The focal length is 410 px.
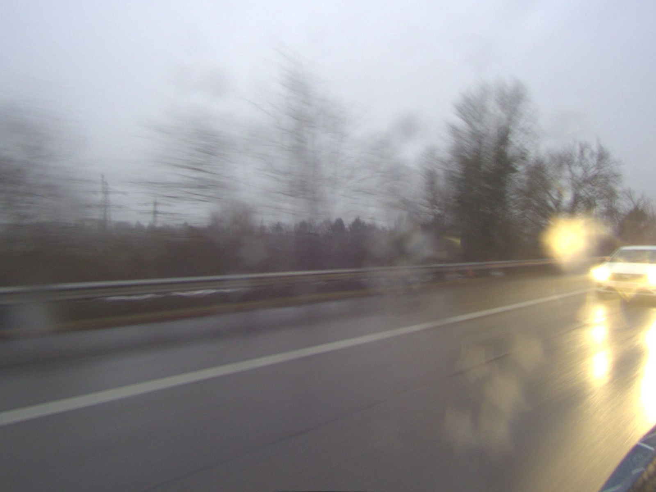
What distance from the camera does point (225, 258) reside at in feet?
45.6

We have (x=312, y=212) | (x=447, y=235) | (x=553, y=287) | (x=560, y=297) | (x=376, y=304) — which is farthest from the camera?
(x=447, y=235)

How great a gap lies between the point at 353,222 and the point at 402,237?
11.8ft

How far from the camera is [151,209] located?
14.2 meters

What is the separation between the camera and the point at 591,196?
3824cm

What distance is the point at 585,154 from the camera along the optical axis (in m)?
37.2

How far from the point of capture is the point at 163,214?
1395cm

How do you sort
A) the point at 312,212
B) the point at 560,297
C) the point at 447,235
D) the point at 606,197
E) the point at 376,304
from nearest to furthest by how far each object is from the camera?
the point at 376,304 → the point at 560,297 → the point at 312,212 → the point at 447,235 → the point at 606,197

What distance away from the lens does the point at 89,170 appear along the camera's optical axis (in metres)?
11.0

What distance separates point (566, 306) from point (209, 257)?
9.86 metres

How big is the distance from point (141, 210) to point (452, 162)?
737 inches

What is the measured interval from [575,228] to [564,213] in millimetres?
1754

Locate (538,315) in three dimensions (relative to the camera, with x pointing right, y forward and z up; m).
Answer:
(4.46, 8.68, -1.41)

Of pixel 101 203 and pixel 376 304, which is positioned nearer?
pixel 376 304

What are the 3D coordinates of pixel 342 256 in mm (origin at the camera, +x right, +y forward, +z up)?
(601, 17221, -439)

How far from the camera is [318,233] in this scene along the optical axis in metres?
19.3

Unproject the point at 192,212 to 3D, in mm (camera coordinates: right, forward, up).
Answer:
(-4296, 12828, 1004)

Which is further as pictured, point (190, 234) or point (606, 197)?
point (606, 197)

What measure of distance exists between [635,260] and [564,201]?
3234 centimetres

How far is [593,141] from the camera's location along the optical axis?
1503 inches

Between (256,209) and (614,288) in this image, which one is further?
(256,209)

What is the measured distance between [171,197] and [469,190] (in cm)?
1702

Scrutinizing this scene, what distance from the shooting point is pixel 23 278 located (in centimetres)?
1117
